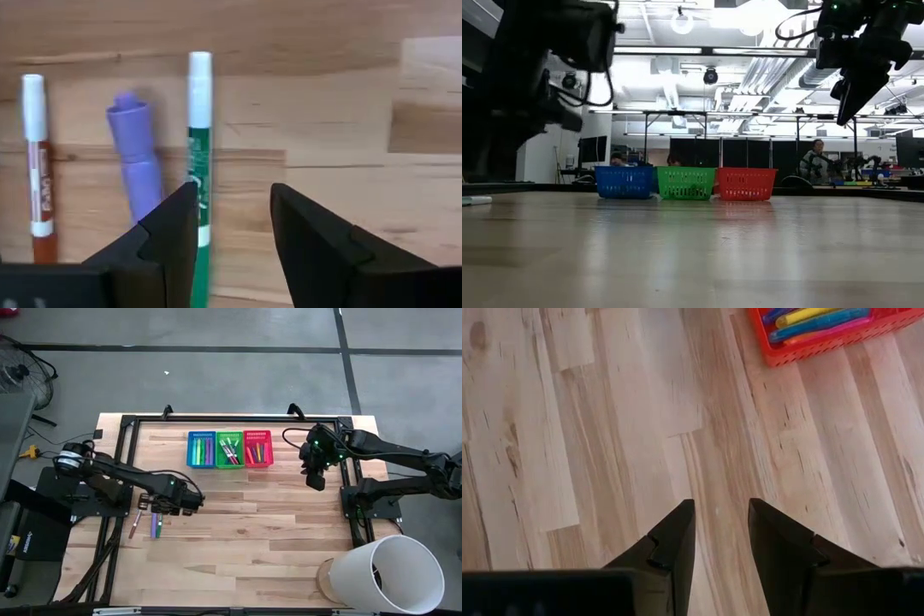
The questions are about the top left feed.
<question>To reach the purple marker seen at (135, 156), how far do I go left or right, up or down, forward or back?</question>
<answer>Left: 4.2 centimeters, up: 0.3 centimeters, forward: 3.1 centimeters</answer>
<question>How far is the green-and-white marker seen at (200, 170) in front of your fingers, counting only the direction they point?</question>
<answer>Approximately 3.2 centimeters</answer>
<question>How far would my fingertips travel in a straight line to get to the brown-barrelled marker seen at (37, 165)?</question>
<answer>Approximately 11.2 centimeters</answer>
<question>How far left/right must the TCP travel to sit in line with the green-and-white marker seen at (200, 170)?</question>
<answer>Left: 1.5 centimeters</answer>
